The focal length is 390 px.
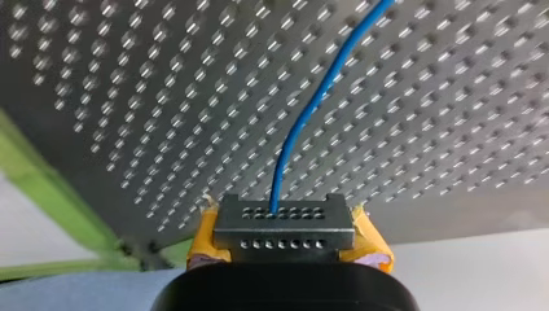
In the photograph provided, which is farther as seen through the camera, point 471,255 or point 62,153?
point 471,255

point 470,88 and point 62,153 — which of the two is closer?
point 470,88

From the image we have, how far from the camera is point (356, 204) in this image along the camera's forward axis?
31.6cm

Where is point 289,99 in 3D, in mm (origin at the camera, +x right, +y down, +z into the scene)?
(8, -43, 249)

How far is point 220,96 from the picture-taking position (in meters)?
0.25

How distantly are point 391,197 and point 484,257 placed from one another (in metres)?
0.13

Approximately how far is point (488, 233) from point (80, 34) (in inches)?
13.48

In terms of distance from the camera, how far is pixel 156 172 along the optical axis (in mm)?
302

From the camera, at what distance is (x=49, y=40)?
22.6 centimetres

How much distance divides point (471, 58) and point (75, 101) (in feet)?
0.81

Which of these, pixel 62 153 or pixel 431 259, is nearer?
pixel 62 153

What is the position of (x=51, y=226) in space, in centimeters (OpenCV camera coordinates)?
(-20.7, 5.5, 36.0)

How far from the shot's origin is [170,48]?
226 millimetres

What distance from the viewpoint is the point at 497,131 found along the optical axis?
0.26m

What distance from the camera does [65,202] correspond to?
334 mm

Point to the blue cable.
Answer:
(304, 122)

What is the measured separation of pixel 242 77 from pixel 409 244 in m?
0.22

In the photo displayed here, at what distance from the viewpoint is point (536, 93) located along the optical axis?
237 mm

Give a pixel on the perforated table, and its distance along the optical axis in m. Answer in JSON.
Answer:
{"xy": [453, 97], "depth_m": 0.241}
